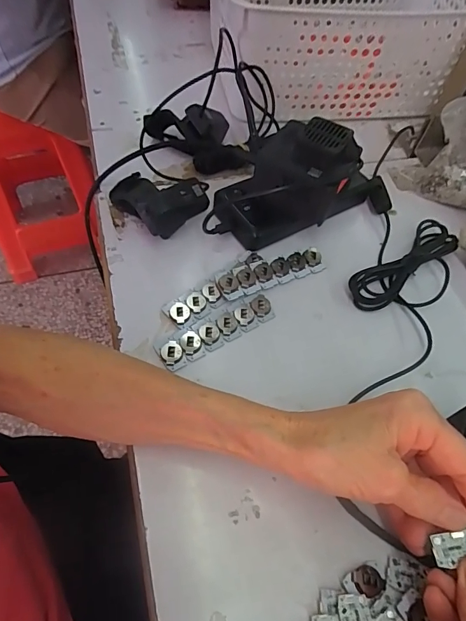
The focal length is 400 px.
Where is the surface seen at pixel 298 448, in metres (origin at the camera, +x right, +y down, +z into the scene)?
(0.036, 0.078, 0.219)

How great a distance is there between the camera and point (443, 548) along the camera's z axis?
21.7 centimetres

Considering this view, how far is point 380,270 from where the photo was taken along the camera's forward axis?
0.38m

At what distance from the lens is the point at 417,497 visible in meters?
0.21

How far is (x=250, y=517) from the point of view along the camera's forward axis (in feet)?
0.85

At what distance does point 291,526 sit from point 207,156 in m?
0.38

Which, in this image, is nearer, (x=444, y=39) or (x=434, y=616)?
(x=434, y=616)

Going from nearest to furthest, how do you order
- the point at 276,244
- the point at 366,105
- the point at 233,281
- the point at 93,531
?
the point at 233,281
the point at 276,244
the point at 93,531
the point at 366,105

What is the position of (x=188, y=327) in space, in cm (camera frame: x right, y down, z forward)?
(-3.8, 1.6, 33.7)

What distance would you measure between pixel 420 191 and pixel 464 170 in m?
0.04

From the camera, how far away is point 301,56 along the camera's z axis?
472 millimetres

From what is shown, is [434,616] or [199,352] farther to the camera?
[199,352]

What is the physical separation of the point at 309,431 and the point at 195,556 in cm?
11.3

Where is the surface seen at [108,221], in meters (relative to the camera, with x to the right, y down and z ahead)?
(-0.125, -0.087, 0.404)

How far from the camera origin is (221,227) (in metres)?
0.39

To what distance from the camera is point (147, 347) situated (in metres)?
0.33

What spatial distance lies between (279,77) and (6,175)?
4.244ft

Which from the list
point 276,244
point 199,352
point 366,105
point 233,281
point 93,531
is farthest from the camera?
point 366,105

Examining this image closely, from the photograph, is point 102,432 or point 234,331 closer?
point 102,432

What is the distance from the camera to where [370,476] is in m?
0.21

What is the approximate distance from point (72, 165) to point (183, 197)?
0.90 m

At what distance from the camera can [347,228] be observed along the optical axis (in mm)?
429

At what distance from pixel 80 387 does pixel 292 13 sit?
406mm
